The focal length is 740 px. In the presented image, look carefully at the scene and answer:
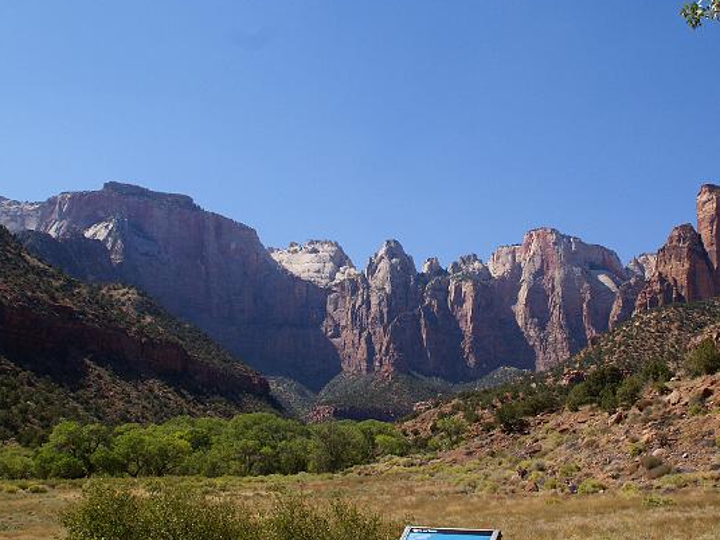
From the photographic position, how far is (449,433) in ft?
224

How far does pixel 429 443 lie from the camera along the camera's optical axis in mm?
67183

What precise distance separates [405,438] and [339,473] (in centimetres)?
1541

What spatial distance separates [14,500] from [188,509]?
30.5 metres

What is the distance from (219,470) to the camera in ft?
193

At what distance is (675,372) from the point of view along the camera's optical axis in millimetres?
50124

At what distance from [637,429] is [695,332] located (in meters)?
34.8

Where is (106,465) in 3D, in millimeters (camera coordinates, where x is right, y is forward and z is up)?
(-17753, 54016, -13778)

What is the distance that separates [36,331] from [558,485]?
61710 mm

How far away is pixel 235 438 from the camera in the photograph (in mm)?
71872

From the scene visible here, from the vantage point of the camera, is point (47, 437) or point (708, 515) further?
point (47, 437)

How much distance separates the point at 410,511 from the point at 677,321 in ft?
175

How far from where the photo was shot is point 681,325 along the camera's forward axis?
2792 inches

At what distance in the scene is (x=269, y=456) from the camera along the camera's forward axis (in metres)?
65.8

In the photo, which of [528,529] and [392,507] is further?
[392,507]

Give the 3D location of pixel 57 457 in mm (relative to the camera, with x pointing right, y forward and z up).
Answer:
(-20451, 52227, -12710)

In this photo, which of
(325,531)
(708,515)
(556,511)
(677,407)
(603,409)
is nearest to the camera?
(325,531)

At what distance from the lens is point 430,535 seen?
8477mm

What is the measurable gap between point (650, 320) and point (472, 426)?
83.2 ft

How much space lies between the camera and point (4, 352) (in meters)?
73.3

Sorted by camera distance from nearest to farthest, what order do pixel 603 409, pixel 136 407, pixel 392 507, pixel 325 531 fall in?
1. pixel 325 531
2. pixel 392 507
3. pixel 603 409
4. pixel 136 407

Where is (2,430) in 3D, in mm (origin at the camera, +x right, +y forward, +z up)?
(-27352, 59355, -12309)

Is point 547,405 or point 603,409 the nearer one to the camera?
point 603,409
